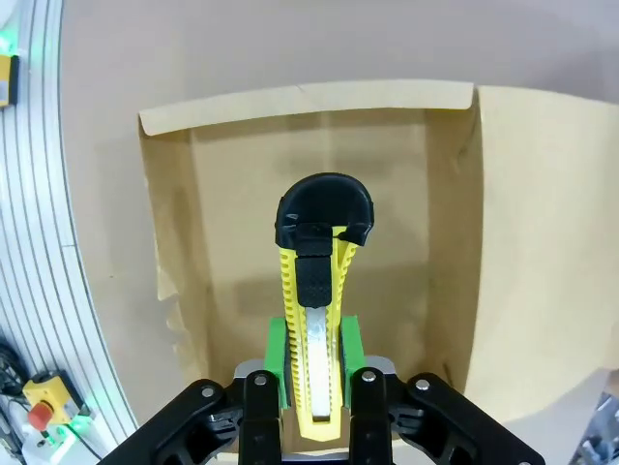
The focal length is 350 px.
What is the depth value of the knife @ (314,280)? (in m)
Approximately 0.123m
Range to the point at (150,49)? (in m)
Approximately 0.226m
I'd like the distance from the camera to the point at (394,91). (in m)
Approximately 0.160m
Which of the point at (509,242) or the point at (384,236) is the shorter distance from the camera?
The point at (509,242)
